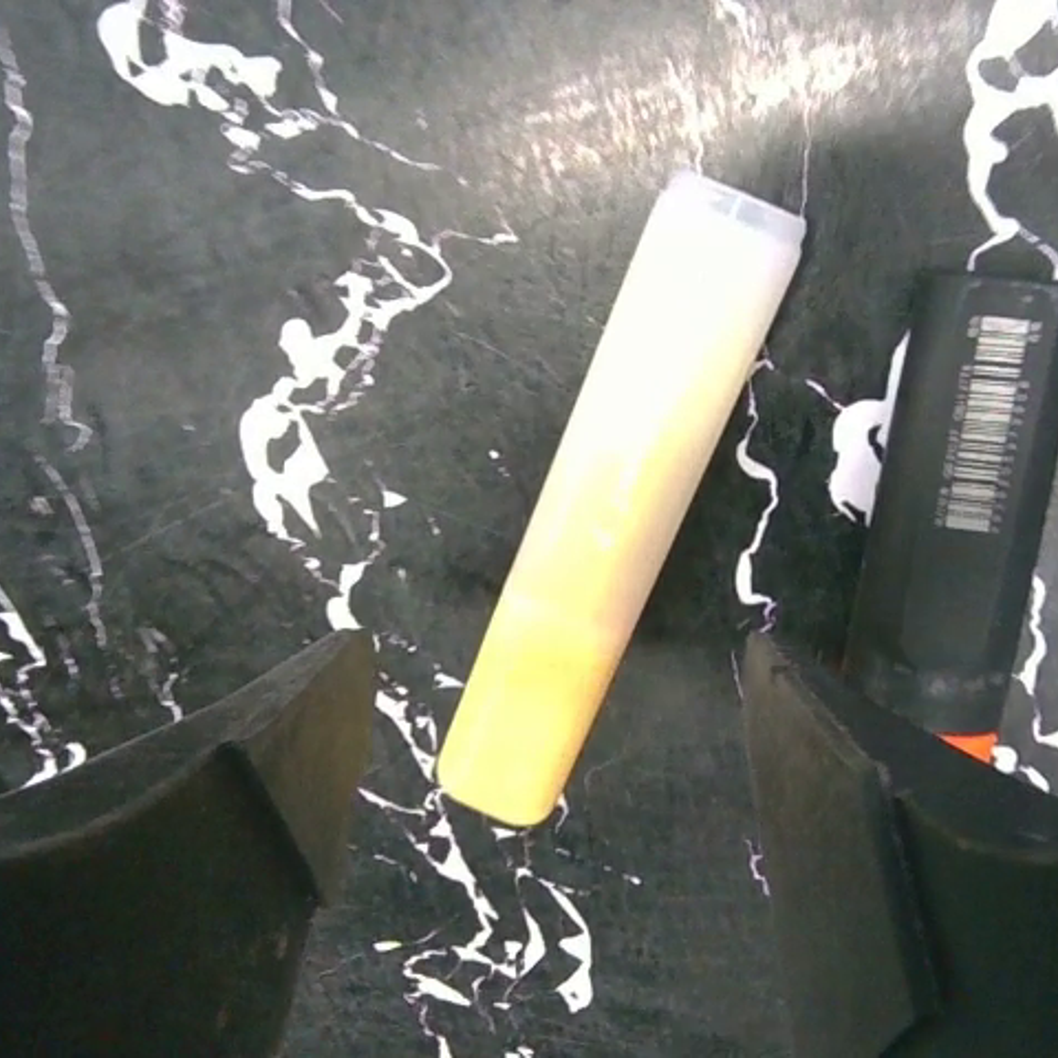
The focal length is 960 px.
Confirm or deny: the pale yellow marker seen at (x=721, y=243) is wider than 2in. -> No.
